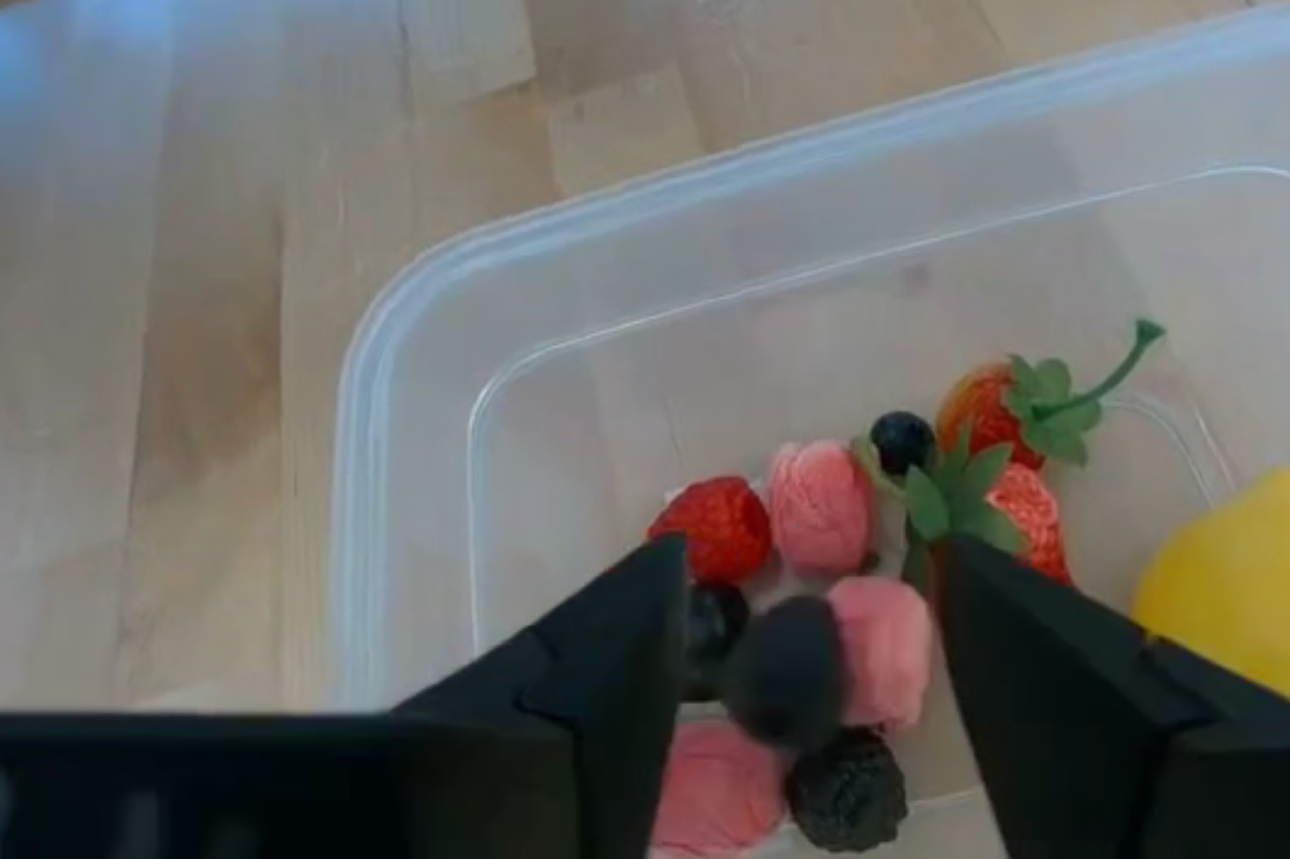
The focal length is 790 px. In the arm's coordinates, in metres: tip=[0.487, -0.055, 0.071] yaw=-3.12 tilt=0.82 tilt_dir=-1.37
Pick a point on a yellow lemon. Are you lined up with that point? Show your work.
Yellow lemon: at (1288, 590)
Where the gripper would land if lowered vertically: (846, 632)
Offset right in the image: about 0.076 m
Offset up in the image: about 0.002 m
Image right, in the arm's axes = (cos(yaw), sin(yaw)) = (cos(-3.12), sin(-3.12)) = (-1.000, -0.022)
Image up, in the arm's axes = (-sin(yaw), cos(yaw)) = (0.022, -1.000)
Move = offset right * image right + offset up * image up = 0.076 * (-1.000, -0.022) + 0.002 * (0.022, -1.000) = (-0.076, -0.004) m
New position = tip + move = (0.487, -0.055) + (-0.076, -0.004) = (0.411, -0.059) m
Length of the move = sqrt((-0.076)^2 + (-0.004)^2) = 0.076 m
Lined up (within 0.02 m)? 0.076 >= 0.02, so no
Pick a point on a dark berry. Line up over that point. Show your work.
Dark berry: at (784, 670)
Where the gripper would land if lowered vertically: (846, 632)
Offset right in the image: about -0.011 m
Offset up in the image: about -0.008 m
Image right, in the arm's axes = (cos(yaw), sin(yaw)) = (cos(-3.12), sin(-3.12)) = (-1.000, -0.022)
Image up, in the arm's axes = (-sin(yaw), cos(yaw)) = (0.022, -1.000)
Move = offset right * image right + offset up * image up = -0.011 * (-1.000, -0.022) + (-0.008) * (0.022, -1.000) = (0.011, 0.008) m
New position = tip + move = (0.487, -0.055) + (0.011, 0.008) = (0.498, -0.047) m
Length of the move = sqrt(0.011^2 + 0.008^2) = 0.014 m
Lined up before moving (within 0.02 m)? 0.014 < 0.02, so yes
